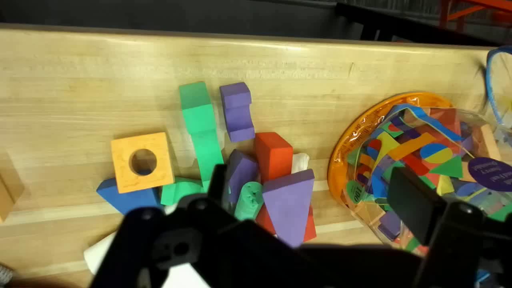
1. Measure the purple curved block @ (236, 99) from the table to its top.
Its top is 2.0 in up.
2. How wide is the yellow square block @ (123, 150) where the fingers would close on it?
Looks like 2.9 in.
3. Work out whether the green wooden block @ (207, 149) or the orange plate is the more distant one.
Farther: the orange plate
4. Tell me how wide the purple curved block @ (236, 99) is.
1.5 in wide.
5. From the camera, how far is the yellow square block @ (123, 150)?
The depth is 15.9 in.
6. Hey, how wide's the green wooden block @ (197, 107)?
I'd say 1.4 in.
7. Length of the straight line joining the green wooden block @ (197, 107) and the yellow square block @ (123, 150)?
5.4 in
